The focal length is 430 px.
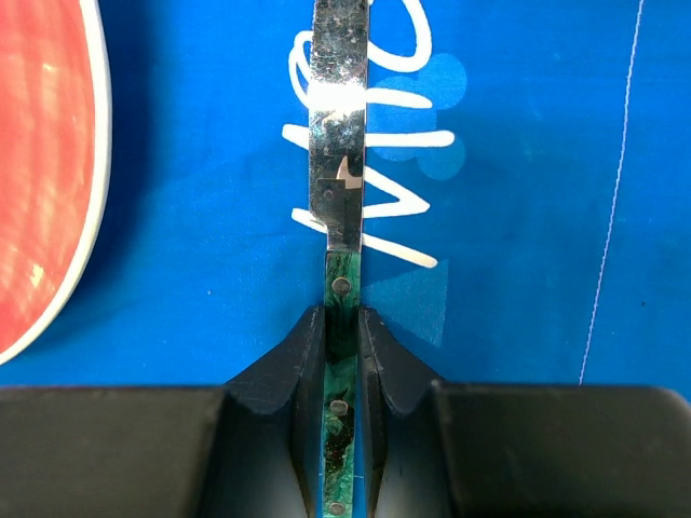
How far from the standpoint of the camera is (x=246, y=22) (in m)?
0.128

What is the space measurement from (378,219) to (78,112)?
95mm

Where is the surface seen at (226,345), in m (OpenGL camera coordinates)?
(-0.043, -0.033, -0.159)

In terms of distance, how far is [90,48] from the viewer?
0.111m

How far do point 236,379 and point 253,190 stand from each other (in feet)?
0.239

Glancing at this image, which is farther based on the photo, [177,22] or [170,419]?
[177,22]

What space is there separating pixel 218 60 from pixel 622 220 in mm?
134

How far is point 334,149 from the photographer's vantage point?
0.436 feet

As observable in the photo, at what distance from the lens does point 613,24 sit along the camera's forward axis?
115 millimetres

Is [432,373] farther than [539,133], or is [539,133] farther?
[539,133]

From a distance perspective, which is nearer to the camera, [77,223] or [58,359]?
[77,223]

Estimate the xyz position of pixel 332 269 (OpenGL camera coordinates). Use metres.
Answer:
(-0.003, -0.004, -0.142)

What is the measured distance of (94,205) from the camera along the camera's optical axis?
124 millimetres

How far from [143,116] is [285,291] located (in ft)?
0.247

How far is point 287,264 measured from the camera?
0.147 meters

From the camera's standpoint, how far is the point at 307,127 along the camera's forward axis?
13.3 centimetres

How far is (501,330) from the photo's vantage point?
0.469 ft

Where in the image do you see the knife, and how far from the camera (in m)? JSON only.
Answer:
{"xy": [341, 163], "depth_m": 0.134}
